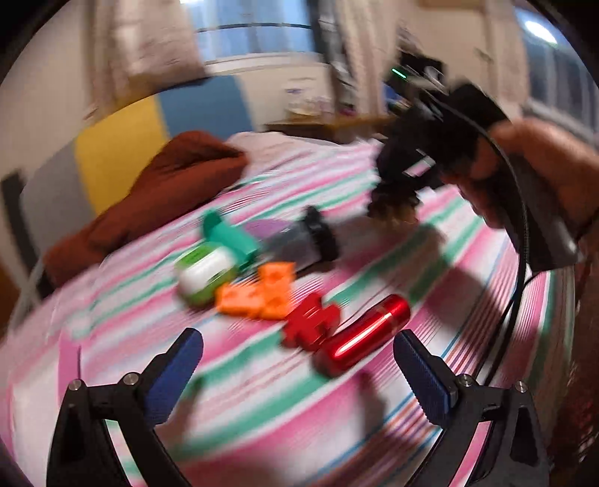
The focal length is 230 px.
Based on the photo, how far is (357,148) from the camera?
0.521 meters

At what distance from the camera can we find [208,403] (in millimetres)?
126

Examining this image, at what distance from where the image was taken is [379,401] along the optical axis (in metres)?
0.115

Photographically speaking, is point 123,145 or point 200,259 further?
point 123,145

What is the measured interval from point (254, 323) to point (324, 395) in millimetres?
80

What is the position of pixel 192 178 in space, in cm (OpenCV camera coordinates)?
(-17.9, -14.2, 34.8)

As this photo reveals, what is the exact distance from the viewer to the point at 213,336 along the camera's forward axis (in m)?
0.171

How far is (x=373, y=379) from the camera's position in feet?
0.416

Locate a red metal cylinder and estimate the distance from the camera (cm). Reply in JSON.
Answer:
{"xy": [364, 339], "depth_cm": 13.2}

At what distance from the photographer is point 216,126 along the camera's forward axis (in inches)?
30.44

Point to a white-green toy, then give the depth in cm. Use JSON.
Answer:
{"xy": [203, 275], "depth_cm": 17.6}

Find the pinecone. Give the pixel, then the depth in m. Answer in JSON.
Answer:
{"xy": [392, 204], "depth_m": 0.216}

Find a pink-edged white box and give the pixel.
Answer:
(45, 375)

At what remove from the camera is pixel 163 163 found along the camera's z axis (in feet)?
1.517

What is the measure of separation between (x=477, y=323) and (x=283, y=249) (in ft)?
0.577

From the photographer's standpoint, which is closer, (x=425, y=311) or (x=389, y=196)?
(x=425, y=311)

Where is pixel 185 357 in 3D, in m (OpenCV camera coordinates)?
(-0.050, 0.043, 0.088)

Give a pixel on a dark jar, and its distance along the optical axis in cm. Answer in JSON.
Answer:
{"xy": [303, 243], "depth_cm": 19.4}

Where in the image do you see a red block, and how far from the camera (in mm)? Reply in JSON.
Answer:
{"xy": [308, 324], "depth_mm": 155}

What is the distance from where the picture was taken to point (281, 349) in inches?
6.13

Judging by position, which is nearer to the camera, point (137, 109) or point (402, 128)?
point (402, 128)

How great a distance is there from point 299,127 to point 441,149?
37.47 inches

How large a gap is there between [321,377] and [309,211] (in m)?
0.138
